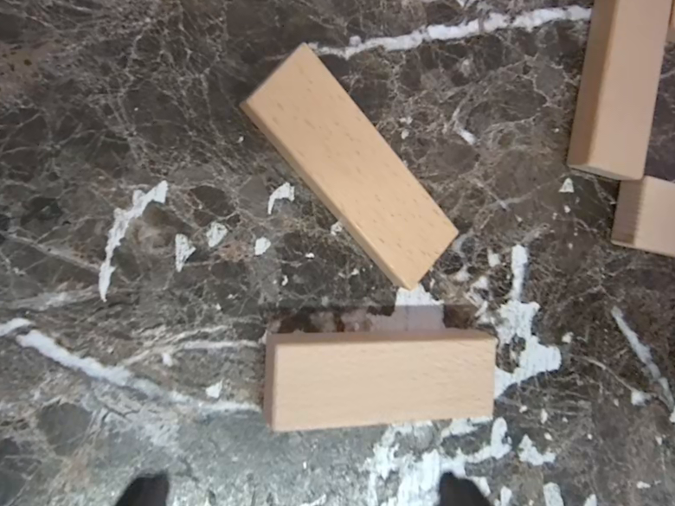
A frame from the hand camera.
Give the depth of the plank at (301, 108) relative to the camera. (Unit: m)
approximately 0.204 meters

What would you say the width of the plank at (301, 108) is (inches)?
approximately 1.2 inches

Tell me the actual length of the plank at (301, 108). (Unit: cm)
approximately 8.9 centimeters

